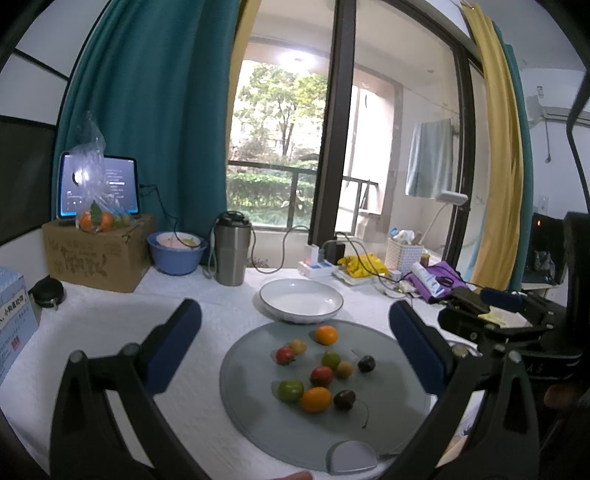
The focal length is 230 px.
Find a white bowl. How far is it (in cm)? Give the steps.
Pixel: (298, 300)
Opposite edges: (262, 301), (343, 301)
Span in the image = 343 - 262 = 81 px
True span ~ 17.3 cm
Distance from the camera = focal length * true span / span in the image = 230 * 17.3 / 81 = 49.1 cm
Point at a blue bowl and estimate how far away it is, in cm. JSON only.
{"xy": [169, 260], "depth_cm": 47.8}
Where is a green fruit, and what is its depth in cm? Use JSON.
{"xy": [290, 388], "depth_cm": 22.8}
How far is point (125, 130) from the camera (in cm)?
44.7
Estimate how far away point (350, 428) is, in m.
0.190
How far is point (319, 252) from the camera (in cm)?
70.3
